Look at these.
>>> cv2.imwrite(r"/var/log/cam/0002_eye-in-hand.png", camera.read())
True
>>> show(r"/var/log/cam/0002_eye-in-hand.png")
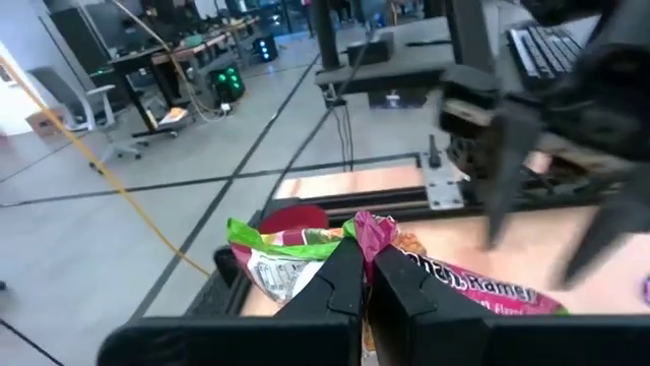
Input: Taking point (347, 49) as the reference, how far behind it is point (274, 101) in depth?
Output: 327.4 centimeters.
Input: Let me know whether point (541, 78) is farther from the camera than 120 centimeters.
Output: No.
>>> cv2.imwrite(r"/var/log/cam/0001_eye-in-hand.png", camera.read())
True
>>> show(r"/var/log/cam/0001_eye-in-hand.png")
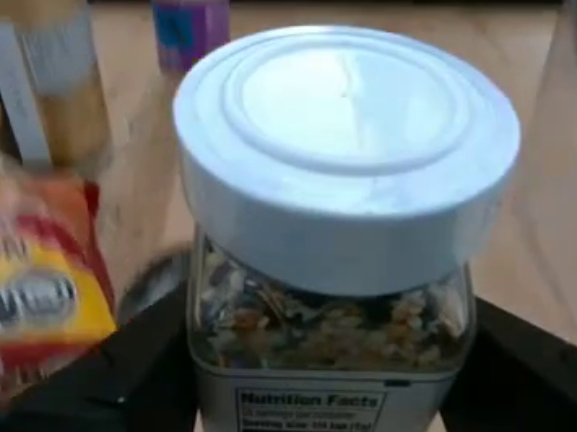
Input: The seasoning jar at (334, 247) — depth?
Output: 5.7 centimeters.
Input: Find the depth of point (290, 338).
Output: 6.9 centimeters.
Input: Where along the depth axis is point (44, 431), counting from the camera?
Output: 4.1 centimeters.
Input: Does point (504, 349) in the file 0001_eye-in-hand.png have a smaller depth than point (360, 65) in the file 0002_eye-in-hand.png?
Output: Yes.
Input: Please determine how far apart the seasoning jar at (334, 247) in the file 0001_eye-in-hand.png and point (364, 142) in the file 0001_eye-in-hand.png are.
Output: 1.3 centimeters.
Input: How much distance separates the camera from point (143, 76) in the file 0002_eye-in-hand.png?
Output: 401.6 centimeters.
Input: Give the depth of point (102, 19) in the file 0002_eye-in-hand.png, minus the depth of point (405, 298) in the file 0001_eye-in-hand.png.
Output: 342.1 centimeters.
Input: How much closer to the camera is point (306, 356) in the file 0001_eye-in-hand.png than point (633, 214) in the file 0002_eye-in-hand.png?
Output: 9.0 centimeters.
